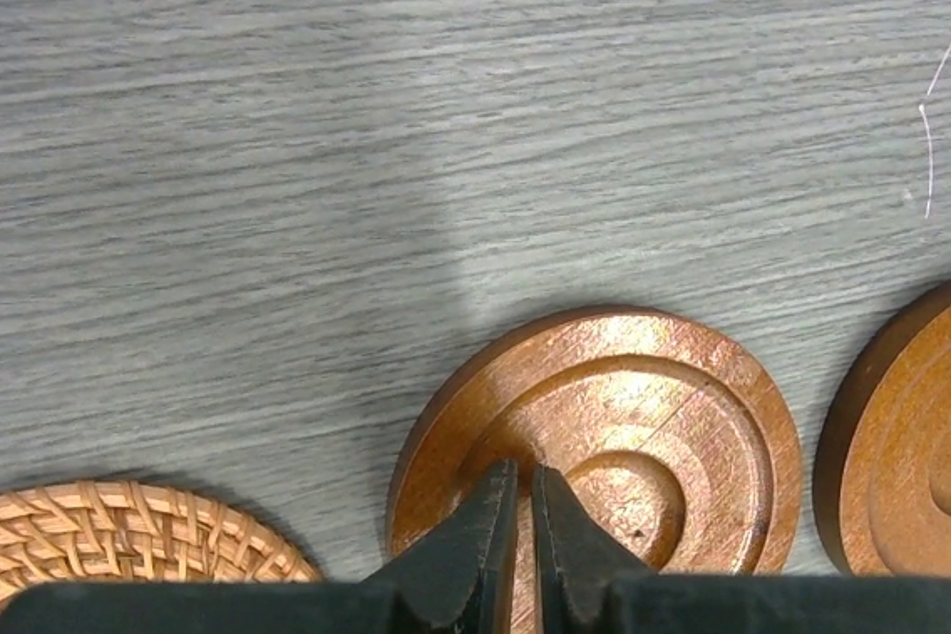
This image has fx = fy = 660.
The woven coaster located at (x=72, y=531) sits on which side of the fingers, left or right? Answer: Confirmed: left.
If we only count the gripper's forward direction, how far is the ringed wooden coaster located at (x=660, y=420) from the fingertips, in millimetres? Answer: 15 mm more.
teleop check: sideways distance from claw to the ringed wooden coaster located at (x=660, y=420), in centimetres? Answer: From here, 3.4 cm to the right.
